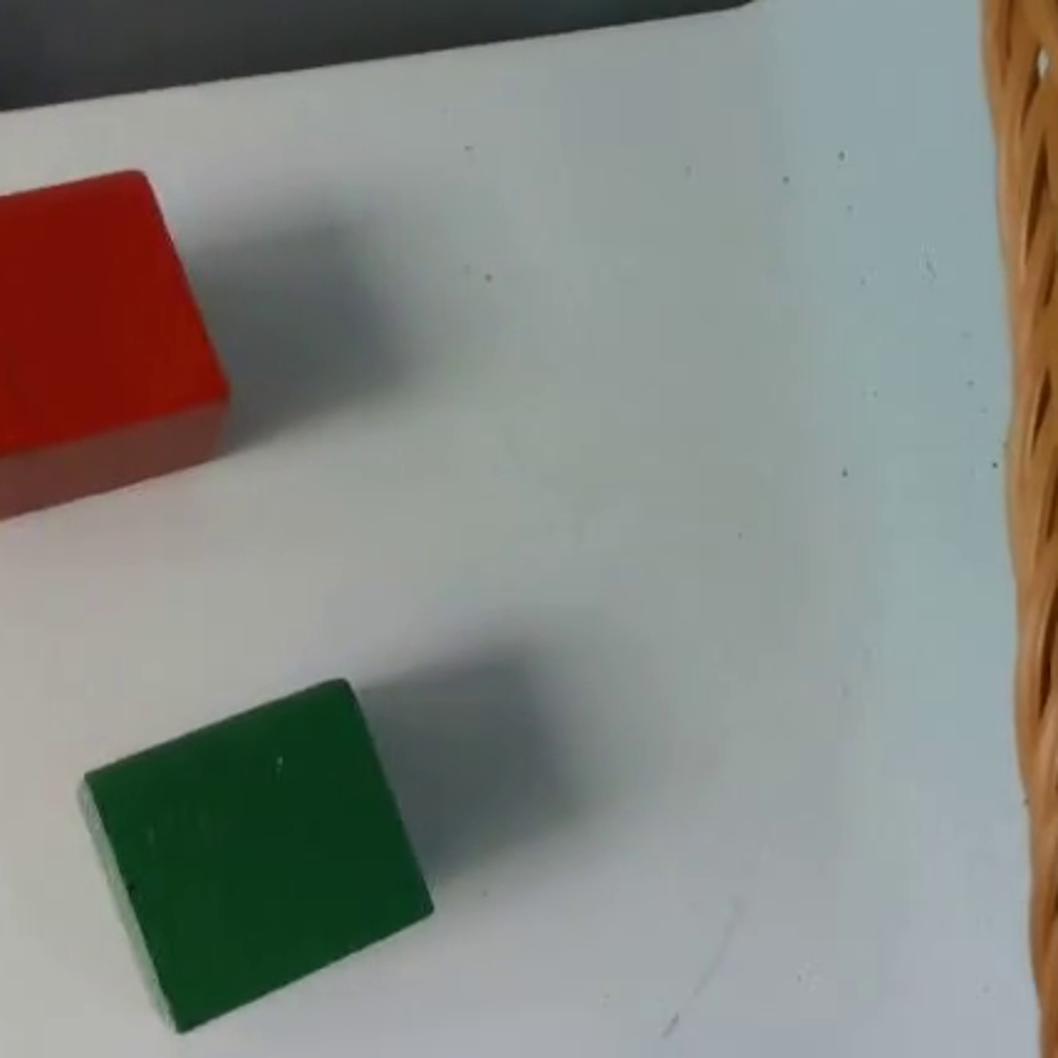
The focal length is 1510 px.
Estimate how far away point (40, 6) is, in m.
0.405
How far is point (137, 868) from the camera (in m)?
0.278
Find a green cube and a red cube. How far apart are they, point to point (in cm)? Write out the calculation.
Green cube: at (253, 841), depth ≈ 28.7 cm
Red cube: at (78, 382), depth ≈ 29.7 cm
Gap across the image ≈ 9.4 cm
Depth gap = 29.7 − 28.7 = 1.0 cm
Total distance = √(gap across the image² + depth gap²) = √(9.4² + 1.0²) = 9.5 cm
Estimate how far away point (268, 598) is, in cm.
34.9
